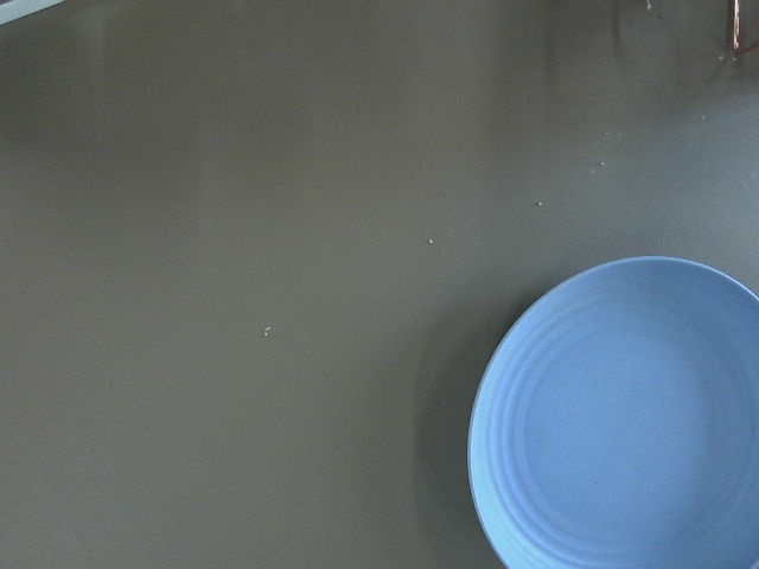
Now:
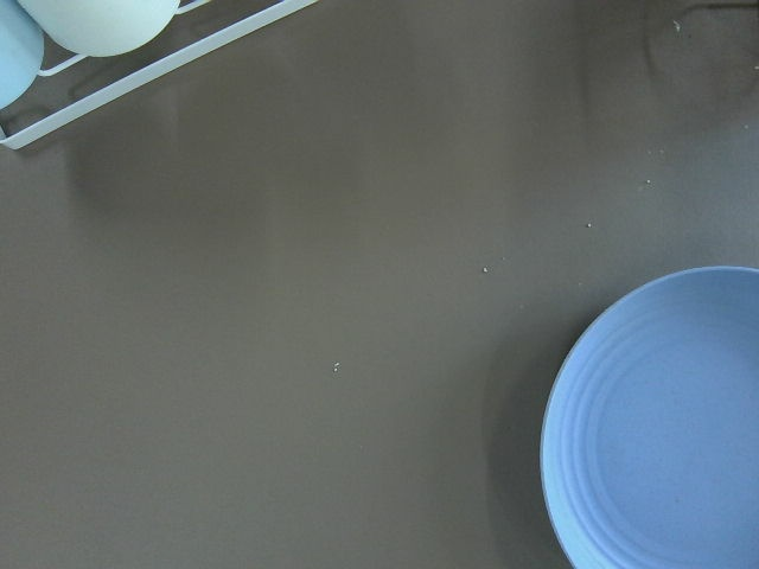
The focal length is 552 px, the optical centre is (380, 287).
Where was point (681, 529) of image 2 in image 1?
[597, 510]
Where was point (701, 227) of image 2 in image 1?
[648, 215]
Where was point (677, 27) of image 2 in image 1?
[648, 6]
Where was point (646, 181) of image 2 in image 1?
[601, 164]
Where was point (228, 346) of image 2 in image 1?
[149, 301]
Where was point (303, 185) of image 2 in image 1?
[242, 132]
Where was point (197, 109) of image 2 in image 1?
[128, 34]
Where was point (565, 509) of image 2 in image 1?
[488, 486]
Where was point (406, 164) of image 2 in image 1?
[357, 120]
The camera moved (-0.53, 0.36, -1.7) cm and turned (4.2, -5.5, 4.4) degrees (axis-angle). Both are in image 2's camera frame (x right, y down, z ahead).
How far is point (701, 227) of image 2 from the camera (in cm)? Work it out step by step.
Match in image 1: (648, 215)
Lens distortion: small
Without the rotation = (648, 215) rotated by (-4.2, 5.5, -4.4) degrees = (709, 230)
Shift in x = 709 - 701 = 8 px, too small to triangulate
Estimated depth ≈ 35.8 cm
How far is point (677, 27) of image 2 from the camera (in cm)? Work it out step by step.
Match in image 1: (648, 6)
Lens distortion: small
Without the rotation = (648, 6) rotated by (-4.2, 5.5, -4.4) degrees = (684, 21)
Shift in x = 684 - 677 = 7 px, too small to triangulate
Estimated depth ≈ 36.1 cm
